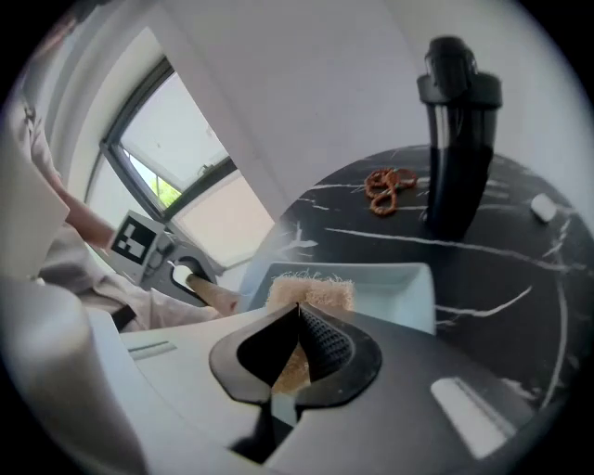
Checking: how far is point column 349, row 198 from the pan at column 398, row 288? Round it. 0.22 m
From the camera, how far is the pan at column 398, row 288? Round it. 0.14 m
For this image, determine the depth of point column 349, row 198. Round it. 0.30 m
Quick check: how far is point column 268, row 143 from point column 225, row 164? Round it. 0.45 m
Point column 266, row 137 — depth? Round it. 0.51 m
